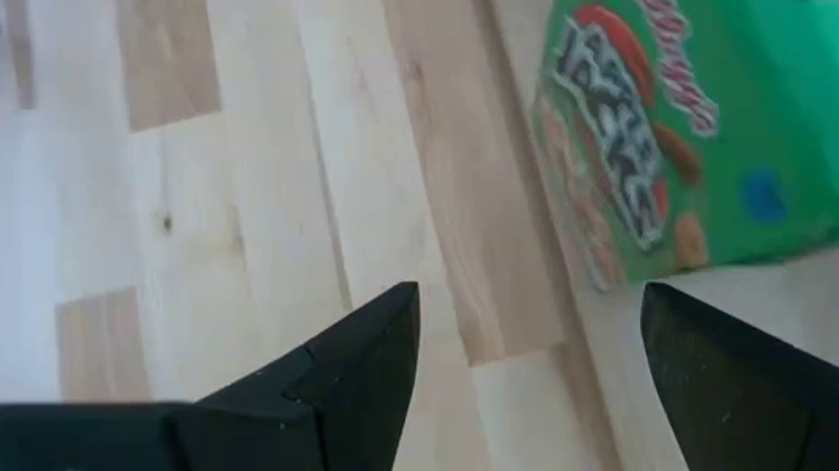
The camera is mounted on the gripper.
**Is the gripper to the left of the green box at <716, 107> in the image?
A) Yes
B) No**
A

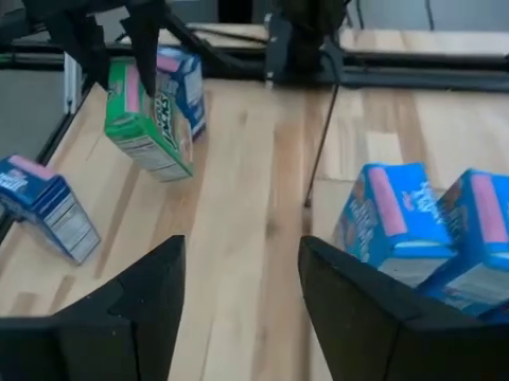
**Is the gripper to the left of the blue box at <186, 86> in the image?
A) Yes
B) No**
B

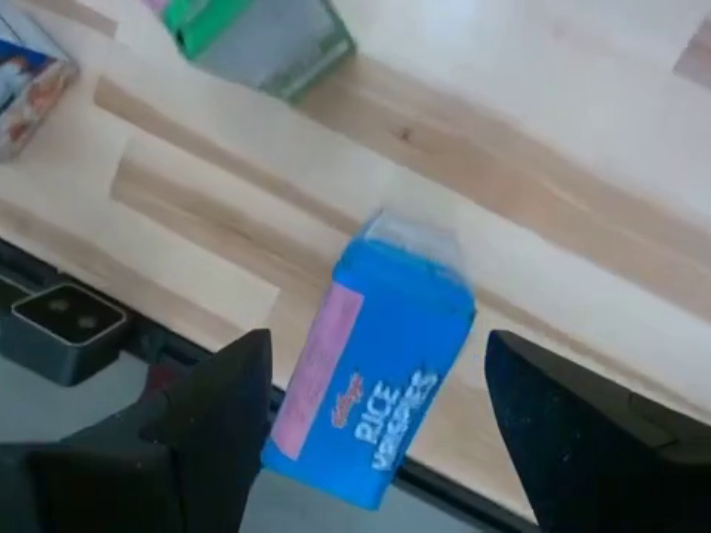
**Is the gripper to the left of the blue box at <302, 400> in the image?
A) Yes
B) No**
B

